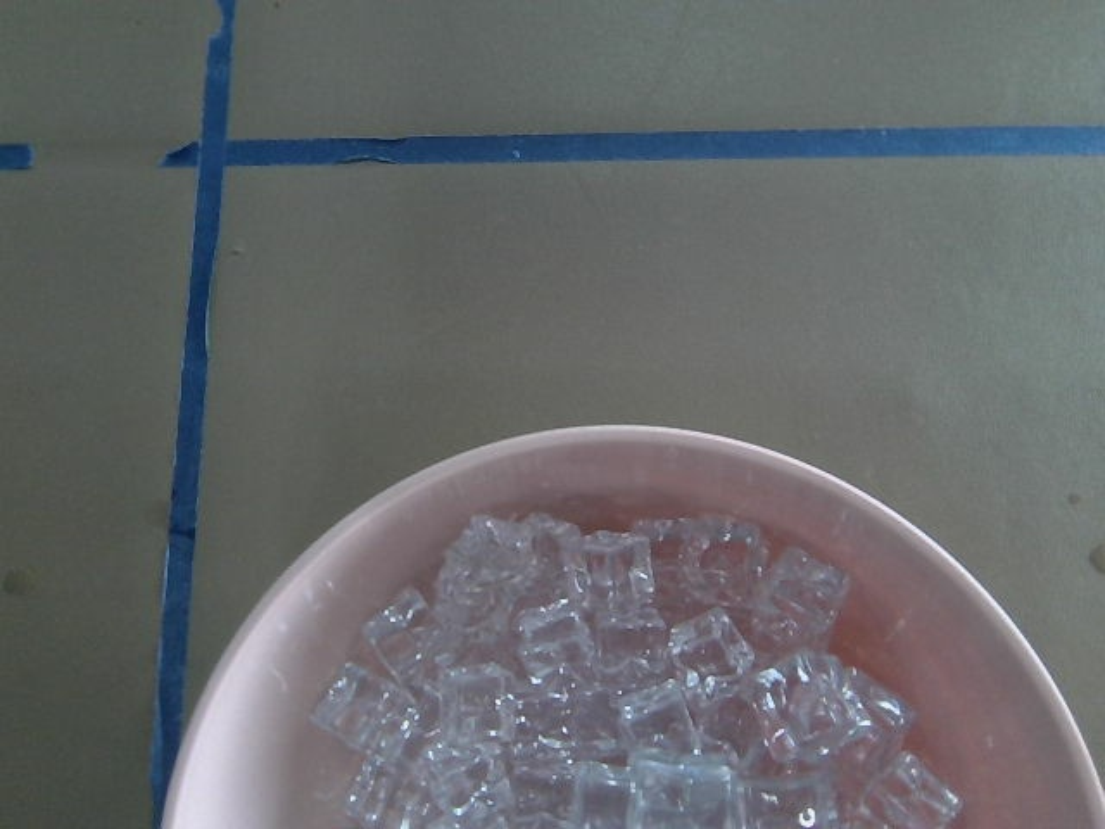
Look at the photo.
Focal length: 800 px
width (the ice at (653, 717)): 20 millimetres
